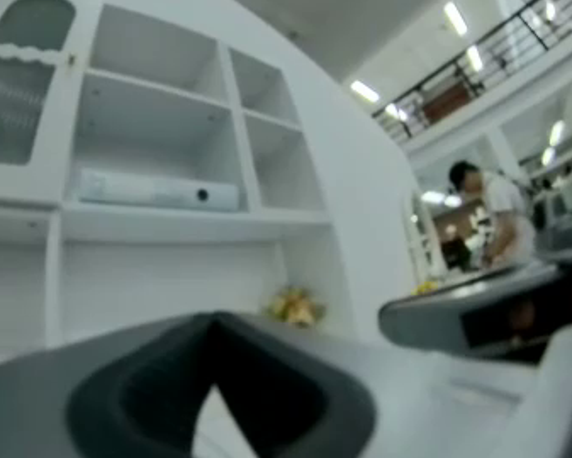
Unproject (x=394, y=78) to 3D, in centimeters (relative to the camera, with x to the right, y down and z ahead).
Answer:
(278.9, -344.2, 559.1)

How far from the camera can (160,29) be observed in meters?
0.57

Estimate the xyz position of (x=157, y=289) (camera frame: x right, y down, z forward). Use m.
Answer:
(-0.318, 0.164, 0.596)

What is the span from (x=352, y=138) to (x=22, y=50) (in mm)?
1815

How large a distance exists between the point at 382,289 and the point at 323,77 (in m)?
1.58

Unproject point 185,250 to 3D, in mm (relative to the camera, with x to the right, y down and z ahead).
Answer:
(-275, 66, 683)

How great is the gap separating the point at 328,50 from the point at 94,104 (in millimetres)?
5822

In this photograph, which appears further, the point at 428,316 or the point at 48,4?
the point at 48,4

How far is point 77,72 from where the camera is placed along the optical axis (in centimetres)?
33.6

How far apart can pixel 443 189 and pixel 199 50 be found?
262.33 inches

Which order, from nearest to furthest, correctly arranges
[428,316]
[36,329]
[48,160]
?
[428,316]
[48,160]
[36,329]

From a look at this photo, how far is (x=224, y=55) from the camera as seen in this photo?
69.3 centimetres

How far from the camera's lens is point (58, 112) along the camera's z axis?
0.30 m

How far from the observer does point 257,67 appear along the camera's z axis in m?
0.84

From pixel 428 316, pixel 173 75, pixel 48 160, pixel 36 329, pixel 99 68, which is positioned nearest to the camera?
pixel 428 316

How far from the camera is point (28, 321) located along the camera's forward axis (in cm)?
35.8

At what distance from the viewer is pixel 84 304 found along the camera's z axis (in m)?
0.46

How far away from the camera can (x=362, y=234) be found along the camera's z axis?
1.38 m

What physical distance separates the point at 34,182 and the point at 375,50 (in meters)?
5.77

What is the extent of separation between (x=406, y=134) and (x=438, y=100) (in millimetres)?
1035

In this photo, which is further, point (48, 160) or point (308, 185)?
point (308, 185)

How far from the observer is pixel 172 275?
0.64 meters

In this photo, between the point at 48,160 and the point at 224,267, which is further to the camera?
the point at 224,267
